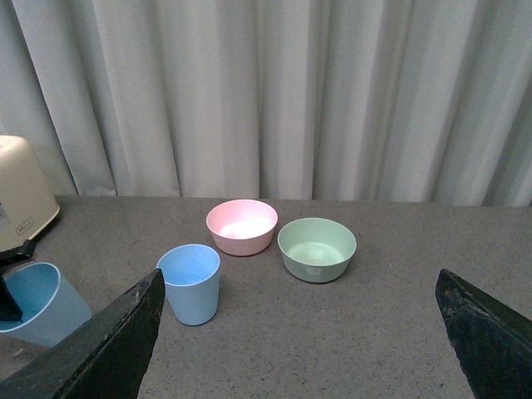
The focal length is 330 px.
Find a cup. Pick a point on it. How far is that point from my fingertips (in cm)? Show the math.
Where the fingertips would meet: at (292, 277), depth ≈ 10.0 cm
Cup: at (189, 266), depth ≈ 44.7 cm
Ahead = object depth − fingertip depth = 44.7 − 10.0 = 34.7 cm
Right of the fingertips ≈ -11.3 cm
Down from the fingertips ≈ 6.3 cm
Distance = √(ahead² + right² + down²) = √(34.7² + (-11.3)² + 6.3²) = 37.0 cm
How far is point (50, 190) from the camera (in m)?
0.61
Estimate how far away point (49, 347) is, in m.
0.39
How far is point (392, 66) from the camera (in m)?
0.60
